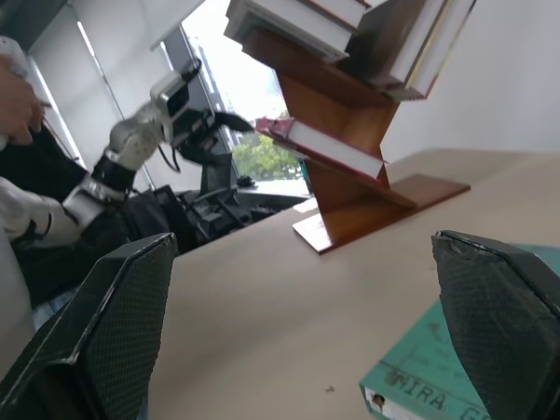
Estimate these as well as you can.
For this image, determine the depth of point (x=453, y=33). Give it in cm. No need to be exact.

48 cm

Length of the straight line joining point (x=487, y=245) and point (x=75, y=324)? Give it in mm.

84 mm

